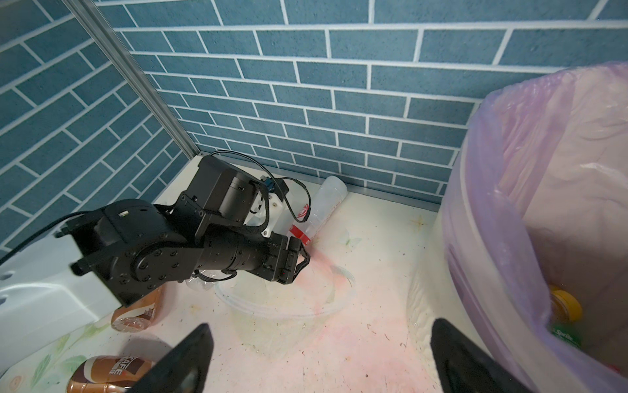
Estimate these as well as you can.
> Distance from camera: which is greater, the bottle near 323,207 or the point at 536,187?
The farther one is the bottle near 323,207.
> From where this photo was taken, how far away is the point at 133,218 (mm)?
Somewhere near 181 mm.
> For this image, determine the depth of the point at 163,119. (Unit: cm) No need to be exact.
The camera is 61 cm from the point at 163,119.
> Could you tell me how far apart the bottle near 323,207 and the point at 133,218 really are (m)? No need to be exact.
Around 0.33 m, point to point.
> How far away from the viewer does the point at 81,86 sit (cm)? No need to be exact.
Maybe 46 cm.
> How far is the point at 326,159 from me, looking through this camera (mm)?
Approximately 521 mm.
